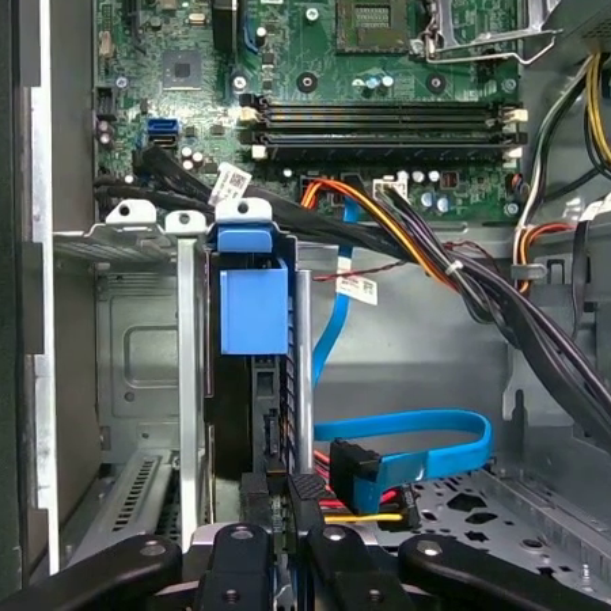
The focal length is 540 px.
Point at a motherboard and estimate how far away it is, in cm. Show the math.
Pixel: (357, 40)
Edges: (95, 90), (517, 90)
Span in pixels = 517 - 95 = 422 px
Physical span ≈ 24.5 cm
Distance = focal length * physical span / span in pixels = 540 * 24.5 / 422 = 31.4 cm
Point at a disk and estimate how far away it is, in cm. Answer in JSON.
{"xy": [250, 367], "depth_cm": 17.2}
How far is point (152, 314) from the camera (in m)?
0.317
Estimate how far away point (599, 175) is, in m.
0.320
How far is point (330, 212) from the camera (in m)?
0.292
